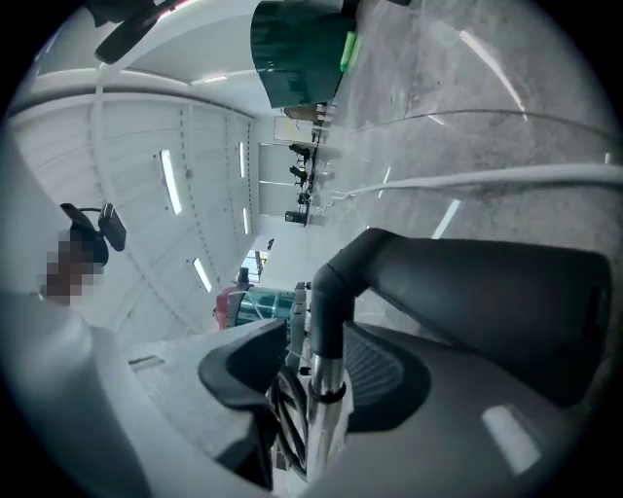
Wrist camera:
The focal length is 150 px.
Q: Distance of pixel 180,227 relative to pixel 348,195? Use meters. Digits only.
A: 3.9
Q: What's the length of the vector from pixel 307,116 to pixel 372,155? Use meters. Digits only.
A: 3.2
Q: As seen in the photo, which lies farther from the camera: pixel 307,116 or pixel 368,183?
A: pixel 307,116
